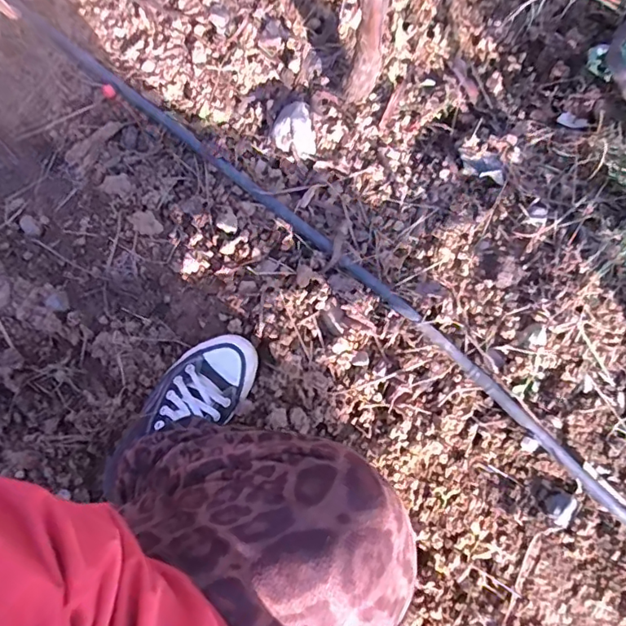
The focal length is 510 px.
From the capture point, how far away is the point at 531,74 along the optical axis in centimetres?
72.9

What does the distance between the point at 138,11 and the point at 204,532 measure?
2.368ft

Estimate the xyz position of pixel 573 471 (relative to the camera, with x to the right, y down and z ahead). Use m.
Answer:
(0.301, 0.183, 0.592)

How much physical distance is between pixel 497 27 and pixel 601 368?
496 mm

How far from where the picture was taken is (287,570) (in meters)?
0.249

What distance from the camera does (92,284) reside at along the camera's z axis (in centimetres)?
64.0

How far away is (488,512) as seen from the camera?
1.958 feet

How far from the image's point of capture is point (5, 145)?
2.186ft

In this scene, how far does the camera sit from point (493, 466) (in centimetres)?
61.0

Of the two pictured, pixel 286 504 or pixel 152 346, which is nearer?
pixel 286 504

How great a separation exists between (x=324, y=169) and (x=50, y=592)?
58.3cm

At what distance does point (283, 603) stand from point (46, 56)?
2.420 feet

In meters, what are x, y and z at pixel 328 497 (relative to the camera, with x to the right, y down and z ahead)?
(0.008, 0.098, 0.273)

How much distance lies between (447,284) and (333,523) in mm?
441

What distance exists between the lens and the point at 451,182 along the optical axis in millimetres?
684

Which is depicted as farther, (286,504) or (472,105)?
(472,105)

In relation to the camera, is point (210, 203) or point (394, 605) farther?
point (210, 203)

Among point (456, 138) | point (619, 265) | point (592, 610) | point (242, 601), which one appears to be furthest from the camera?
point (456, 138)

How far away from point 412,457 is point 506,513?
0.124 meters

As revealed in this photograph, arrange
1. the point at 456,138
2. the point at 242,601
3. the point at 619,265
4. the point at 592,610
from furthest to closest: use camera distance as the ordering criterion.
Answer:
the point at 456,138 → the point at 619,265 → the point at 592,610 → the point at 242,601

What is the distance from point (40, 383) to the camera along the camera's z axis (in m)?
0.629

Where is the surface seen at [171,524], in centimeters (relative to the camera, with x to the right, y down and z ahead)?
(-7.9, 11.8, 28.7)

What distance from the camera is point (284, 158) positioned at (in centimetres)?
68.0
